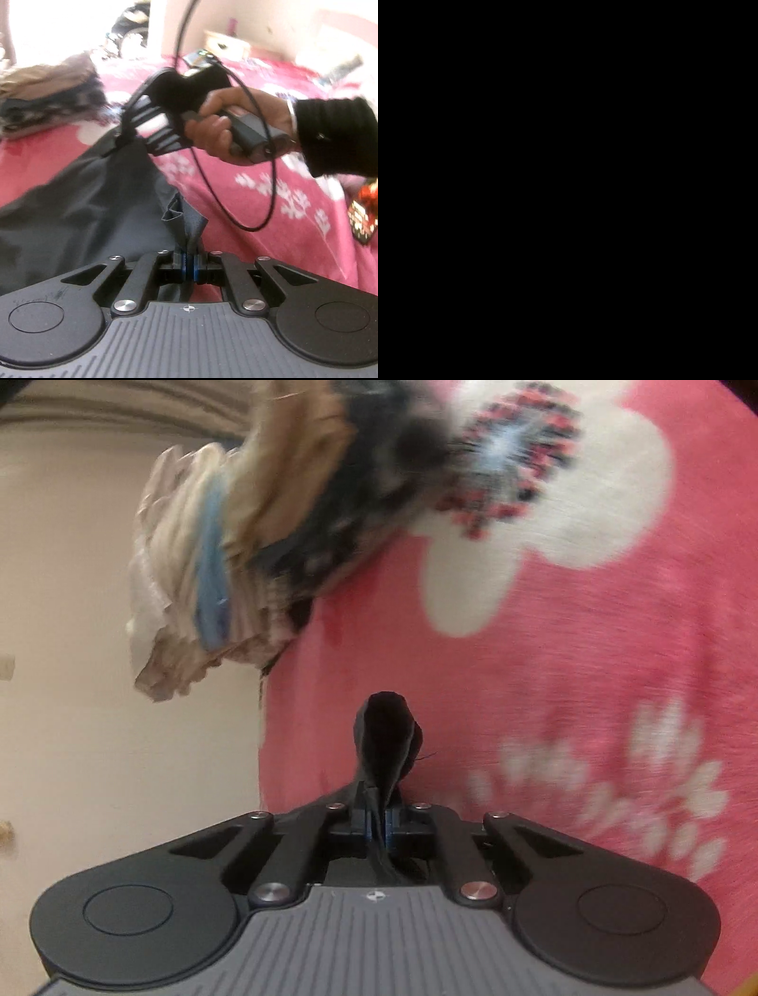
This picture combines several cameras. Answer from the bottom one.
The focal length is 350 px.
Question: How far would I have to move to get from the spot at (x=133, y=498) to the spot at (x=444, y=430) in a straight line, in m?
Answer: roughly 1.582m

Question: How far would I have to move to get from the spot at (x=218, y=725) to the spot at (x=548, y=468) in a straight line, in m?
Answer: roughly 1.248m

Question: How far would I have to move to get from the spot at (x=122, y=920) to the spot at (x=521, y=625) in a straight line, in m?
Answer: roughly 0.191m

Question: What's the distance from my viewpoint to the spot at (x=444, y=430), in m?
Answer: Approximately 0.182m.

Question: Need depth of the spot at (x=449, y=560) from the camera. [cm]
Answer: That's 21.9cm.

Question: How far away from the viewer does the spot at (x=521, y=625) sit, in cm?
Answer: Looks like 16.9cm.

